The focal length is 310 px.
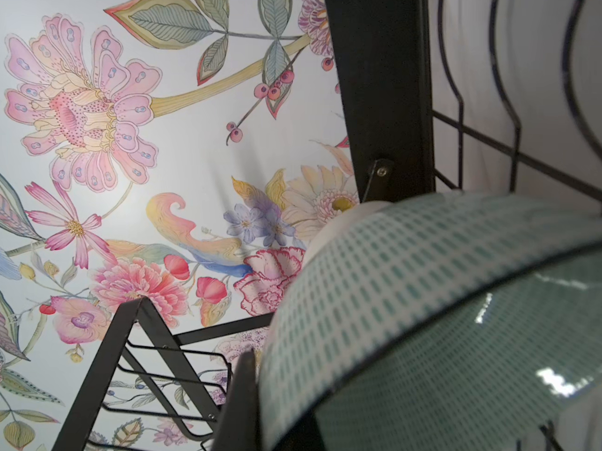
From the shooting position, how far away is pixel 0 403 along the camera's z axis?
1.485 ft

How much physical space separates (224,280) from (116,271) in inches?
5.09

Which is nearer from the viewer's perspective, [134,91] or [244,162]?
[134,91]

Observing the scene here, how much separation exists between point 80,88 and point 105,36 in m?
0.05

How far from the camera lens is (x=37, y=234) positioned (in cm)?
31.7

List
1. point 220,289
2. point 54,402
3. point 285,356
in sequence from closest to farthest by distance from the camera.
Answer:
point 285,356
point 220,289
point 54,402

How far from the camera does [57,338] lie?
0.40m

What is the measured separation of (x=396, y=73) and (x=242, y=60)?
6.38 inches

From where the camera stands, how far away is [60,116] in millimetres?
258

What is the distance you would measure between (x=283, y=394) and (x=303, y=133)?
0.866 feet

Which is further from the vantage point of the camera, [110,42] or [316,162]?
[316,162]

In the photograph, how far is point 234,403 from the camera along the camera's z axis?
7.4 cm

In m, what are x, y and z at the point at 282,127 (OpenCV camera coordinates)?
(-0.020, -0.090, 0.298)

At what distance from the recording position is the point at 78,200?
30.4 cm

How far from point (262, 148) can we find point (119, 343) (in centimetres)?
19.9

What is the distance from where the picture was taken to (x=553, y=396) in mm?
123

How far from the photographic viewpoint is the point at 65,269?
13.64 inches

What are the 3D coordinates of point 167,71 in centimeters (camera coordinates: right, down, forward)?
(-12.0, -12.9, 25.6)

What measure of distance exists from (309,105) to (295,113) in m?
0.01

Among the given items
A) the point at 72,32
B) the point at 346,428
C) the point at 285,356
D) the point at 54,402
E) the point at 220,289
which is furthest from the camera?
the point at 54,402

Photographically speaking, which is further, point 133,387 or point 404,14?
point 133,387

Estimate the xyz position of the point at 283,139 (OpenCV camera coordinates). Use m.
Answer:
(-0.019, -0.081, 0.304)

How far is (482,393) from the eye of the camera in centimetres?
13.3
